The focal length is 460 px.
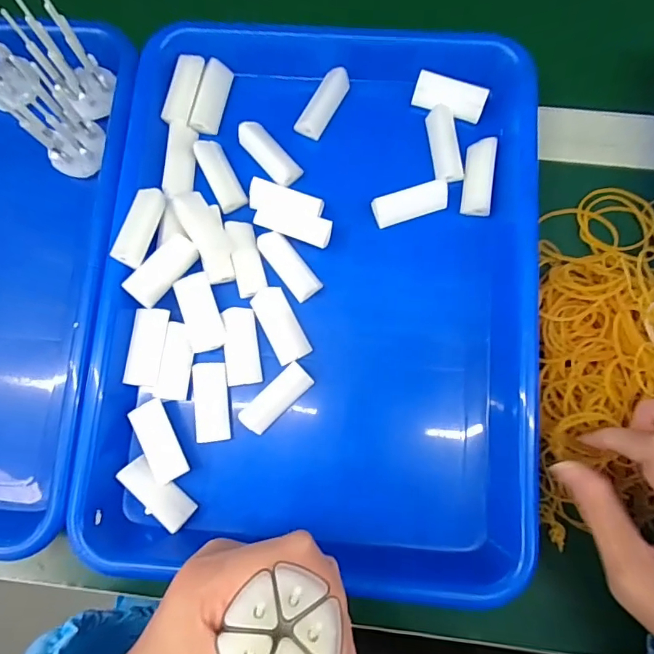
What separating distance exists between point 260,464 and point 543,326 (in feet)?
0.608

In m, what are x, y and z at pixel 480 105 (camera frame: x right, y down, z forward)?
(0.098, -0.141, 0.291)

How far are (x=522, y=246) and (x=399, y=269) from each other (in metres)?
0.073

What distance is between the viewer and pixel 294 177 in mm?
293

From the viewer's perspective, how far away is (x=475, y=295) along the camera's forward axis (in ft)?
0.926

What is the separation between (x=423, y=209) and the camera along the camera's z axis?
0.287 m

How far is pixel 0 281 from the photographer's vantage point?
339mm

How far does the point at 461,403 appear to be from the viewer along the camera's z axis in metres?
0.274

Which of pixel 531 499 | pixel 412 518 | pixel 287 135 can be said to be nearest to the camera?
pixel 531 499

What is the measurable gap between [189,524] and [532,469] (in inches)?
7.59

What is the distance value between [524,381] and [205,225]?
0.671ft

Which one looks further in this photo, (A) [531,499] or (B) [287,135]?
(B) [287,135]

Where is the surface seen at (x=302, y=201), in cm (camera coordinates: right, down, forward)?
(-1.5, -7.7, 28.0)

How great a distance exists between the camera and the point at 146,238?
0.271 m

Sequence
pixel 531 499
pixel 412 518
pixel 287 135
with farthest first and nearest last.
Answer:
pixel 287 135, pixel 412 518, pixel 531 499

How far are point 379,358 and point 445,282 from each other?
63 mm

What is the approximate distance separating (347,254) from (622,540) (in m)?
0.208

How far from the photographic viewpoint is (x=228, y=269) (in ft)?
0.909

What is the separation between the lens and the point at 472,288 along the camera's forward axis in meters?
0.283

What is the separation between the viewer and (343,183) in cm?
29.7

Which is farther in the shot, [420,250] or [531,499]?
[420,250]

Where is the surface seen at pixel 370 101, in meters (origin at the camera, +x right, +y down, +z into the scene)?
(0.029, -0.150, 0.305)
